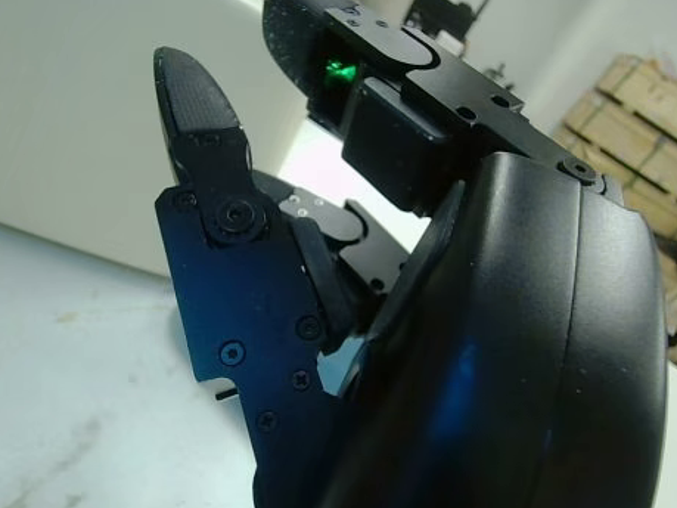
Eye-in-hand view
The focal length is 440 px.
From the viewpoint of this shot, is point 198,104 under 220 mm away? Return a boolean. True
Which one is less deep in the scene, point 260,61 or point 201,260? point 201,260
Which sits in front relative to the camera, point 204,369 or point 158,276? point 204,369
distance camera point 649,194
I need it in mm. 2753
Where along the depth axis is point 80,439, counting from the camera, in mm? 207
How far is point 204,369 away from point 158,276, in mm? 245
Please give distance of point 260,61 from point 201,260. I need it in mm. 171
